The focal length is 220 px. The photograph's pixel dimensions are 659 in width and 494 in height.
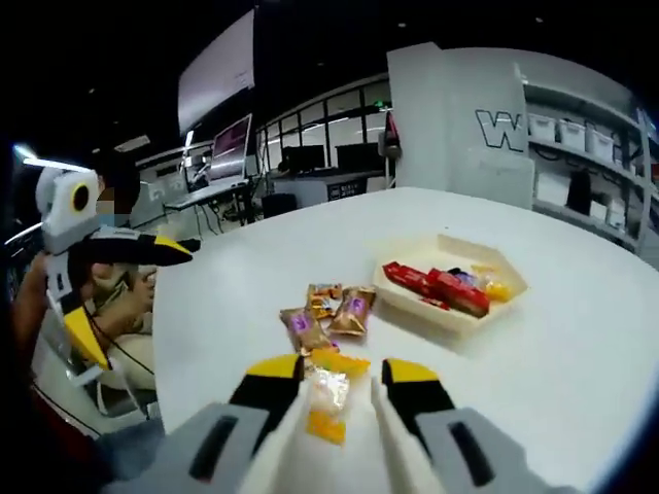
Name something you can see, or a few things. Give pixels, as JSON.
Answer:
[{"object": "table", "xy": [577, 340]}, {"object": "hexagonal tray", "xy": [449, 307]}]

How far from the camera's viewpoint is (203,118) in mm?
593

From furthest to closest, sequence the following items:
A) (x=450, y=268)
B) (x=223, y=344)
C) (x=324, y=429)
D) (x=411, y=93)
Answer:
(x=411, y=93), (x=450, y=268), (x=223, y=344), (x=324, y=429)

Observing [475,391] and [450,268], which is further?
[450,268]

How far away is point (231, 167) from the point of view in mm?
677

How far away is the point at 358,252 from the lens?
1.251 feet

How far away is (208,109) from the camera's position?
55.0 centimetres

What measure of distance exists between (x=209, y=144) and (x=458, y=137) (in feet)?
19.849

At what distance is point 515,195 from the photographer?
171.4 centimetres

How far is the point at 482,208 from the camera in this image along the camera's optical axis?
2.210 feet

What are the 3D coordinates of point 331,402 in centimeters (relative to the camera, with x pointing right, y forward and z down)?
(-0.7, 12.9, 10.5)

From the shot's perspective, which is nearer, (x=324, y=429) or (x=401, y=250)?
(x=324, y=429)

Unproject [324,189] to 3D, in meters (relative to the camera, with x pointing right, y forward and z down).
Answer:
(-0.161, 2.182, -0.707)

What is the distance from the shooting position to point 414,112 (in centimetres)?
203.4

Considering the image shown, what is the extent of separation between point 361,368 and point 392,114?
286.1cm

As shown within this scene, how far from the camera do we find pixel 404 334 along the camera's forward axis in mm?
202

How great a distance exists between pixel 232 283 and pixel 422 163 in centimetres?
255.1

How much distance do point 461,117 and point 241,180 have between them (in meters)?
2.501
